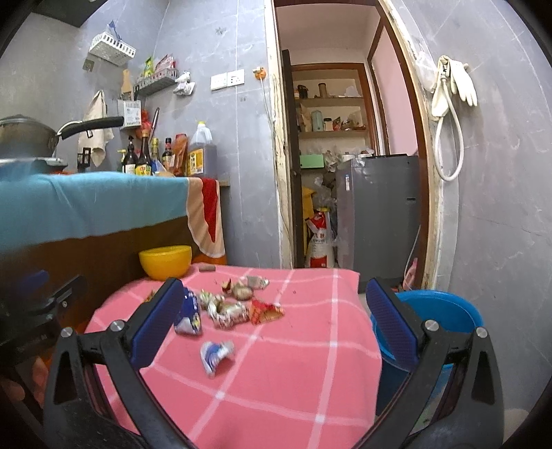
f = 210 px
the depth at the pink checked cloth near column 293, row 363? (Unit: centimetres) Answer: About 19.7 centimetres
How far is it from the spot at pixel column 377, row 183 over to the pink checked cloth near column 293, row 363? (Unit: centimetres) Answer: About 114.7 centimetres
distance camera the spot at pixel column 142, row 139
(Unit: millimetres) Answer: About 744 millimetres
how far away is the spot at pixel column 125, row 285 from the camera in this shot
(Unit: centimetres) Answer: About 38.4 centimetres
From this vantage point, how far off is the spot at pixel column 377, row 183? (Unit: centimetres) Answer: About 111.2 centimetres
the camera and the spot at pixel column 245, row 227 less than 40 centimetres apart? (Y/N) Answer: N
